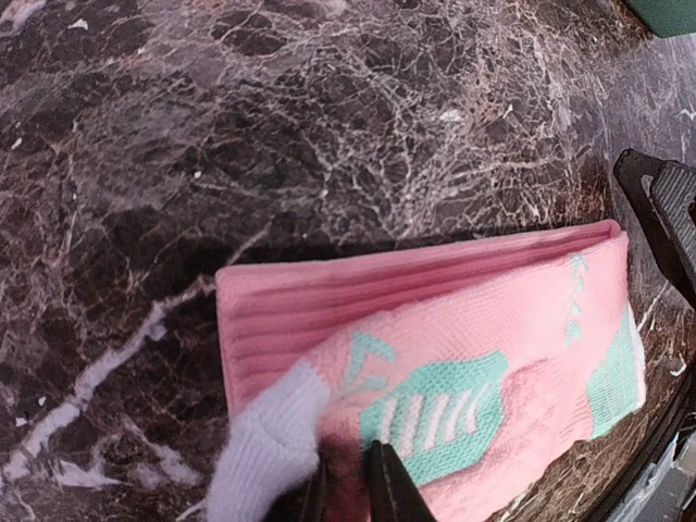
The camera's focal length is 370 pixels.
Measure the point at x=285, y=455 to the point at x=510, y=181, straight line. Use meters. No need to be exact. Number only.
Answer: 0.11
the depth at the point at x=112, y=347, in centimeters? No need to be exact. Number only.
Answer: 8
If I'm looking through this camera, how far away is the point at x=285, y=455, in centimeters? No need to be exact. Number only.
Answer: 7
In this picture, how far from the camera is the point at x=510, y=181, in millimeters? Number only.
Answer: 122
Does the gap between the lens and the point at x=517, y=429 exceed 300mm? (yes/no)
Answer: No
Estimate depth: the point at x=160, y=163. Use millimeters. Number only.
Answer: 81
